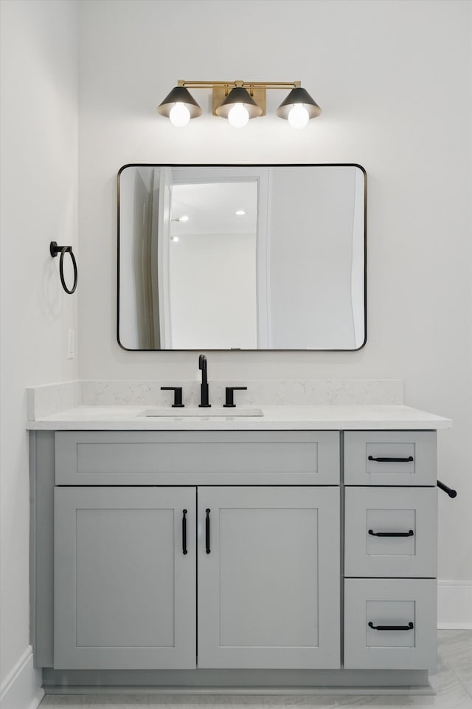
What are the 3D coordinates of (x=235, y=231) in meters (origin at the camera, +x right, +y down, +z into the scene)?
(0.00, -0.52, 2.46)

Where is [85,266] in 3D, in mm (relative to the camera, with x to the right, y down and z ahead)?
(-646, -376, 2488)

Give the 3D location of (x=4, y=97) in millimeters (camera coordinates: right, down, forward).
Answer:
(-692, -769, 1730)

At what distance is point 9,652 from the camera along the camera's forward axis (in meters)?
1.76

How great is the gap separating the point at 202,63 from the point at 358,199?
890 mm

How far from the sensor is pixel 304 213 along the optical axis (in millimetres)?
2467

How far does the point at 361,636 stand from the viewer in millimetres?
1909

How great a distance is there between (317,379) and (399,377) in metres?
0.35

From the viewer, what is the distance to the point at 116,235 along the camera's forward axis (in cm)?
248

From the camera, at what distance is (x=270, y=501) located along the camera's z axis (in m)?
1.92

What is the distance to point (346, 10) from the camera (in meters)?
2.48

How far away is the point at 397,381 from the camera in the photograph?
8.07 feet

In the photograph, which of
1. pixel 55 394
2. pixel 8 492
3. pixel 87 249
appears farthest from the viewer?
pixel 87 249

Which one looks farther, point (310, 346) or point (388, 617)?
point (310, 346)

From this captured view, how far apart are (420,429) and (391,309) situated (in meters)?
0.71

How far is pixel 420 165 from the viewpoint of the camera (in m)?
2.47

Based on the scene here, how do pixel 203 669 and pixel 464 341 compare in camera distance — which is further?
pixel 464 341

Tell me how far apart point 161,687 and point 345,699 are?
63cm

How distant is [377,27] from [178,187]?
1.09m

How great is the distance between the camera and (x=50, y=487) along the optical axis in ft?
6.36

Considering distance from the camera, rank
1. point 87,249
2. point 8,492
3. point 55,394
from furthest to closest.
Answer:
1. point 87,249
2. point 55,394
3. point 8,492

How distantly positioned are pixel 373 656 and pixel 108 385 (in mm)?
1434

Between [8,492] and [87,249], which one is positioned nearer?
[8,492]
